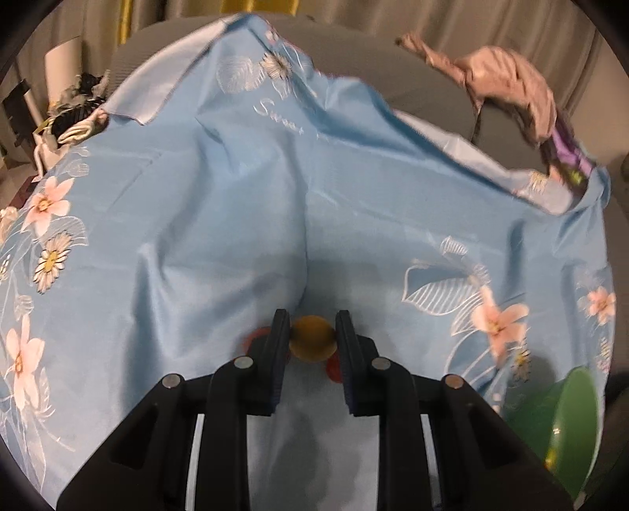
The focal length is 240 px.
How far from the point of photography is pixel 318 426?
0.13m

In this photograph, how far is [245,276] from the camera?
0.15 m

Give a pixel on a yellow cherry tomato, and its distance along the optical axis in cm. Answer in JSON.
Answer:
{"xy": [313, 344], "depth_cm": 11.9}

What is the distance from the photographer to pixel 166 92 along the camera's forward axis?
0.28m

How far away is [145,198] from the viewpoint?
0.20m

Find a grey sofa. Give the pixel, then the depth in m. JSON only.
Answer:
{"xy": [385, 71], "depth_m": 0.301}

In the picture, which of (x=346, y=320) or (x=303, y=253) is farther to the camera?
(x=303, y=253)

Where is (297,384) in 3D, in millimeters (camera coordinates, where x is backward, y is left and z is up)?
(-149, 12, -87)

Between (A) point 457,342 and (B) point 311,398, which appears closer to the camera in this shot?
(B) point 311,398

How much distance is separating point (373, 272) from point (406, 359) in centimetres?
7.7

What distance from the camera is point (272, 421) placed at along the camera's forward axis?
0.13m

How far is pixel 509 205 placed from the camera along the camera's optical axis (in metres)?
0.37

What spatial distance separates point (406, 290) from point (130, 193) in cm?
28.9

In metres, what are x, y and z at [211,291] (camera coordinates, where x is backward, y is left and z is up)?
(-0.146, 0.068, -0.022)

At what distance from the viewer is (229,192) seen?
22.0cm

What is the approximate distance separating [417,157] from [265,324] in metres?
0.38

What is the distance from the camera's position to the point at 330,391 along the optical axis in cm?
15.1

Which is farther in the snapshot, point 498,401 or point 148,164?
point 148,164

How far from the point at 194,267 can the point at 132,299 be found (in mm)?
50
